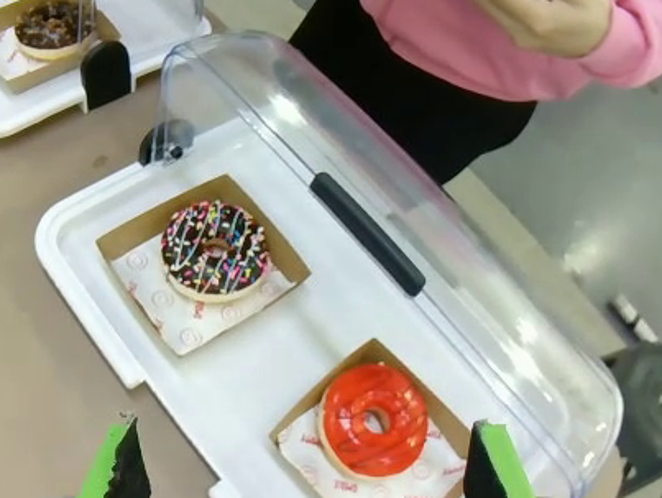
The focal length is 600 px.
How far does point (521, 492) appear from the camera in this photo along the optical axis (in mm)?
109

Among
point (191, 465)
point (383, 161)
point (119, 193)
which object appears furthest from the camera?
point (119, 193)

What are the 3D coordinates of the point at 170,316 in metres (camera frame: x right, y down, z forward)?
(-0.136, 0.057, 0.487)

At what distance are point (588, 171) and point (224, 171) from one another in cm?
208.9

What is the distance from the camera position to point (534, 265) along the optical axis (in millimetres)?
1944

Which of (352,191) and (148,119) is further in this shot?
(148,119)

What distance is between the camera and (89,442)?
16.64 inches

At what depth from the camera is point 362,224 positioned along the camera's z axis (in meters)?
0.347

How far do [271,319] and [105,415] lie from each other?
0.540ft

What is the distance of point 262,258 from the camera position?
19.97 inches

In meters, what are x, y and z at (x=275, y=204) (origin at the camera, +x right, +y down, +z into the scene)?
(-0.054, -0.043, 0.577)

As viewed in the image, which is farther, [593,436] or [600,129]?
[600,129]

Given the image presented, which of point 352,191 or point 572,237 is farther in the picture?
point 572,237

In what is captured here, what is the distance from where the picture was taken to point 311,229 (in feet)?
1.883

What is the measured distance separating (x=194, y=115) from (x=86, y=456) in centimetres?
29.9

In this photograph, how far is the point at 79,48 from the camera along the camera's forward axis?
588 millimetres

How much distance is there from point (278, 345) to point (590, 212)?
1.987 m

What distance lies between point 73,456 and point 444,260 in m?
0.315

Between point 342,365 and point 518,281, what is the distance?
16.5cm

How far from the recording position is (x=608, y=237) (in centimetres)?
213.1

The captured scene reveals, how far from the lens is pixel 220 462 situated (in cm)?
43.8

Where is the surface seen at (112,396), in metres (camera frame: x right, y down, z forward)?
(-0.175, 0.119, 0.446)

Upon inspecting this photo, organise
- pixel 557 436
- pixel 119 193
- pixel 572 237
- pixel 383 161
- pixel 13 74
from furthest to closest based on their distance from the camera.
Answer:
1. pixel 572 237
2. pixel 13 74
3. pixel 119 193
4. pixel 383 161
5. pixel 557 436
